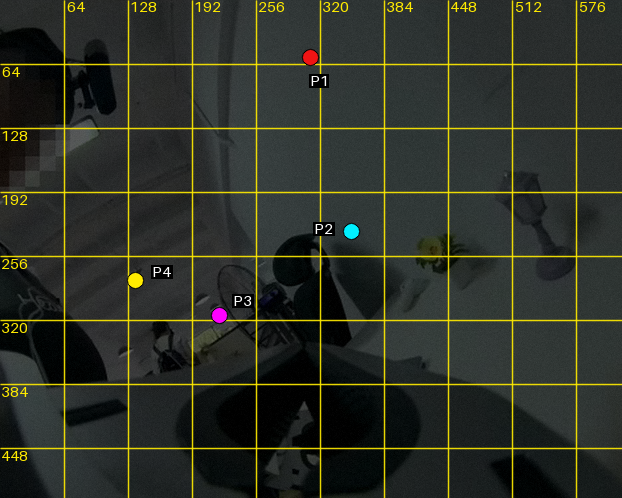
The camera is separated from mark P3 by 5021 mm.
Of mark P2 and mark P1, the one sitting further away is mark P2.
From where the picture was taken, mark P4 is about 3473 mm away.
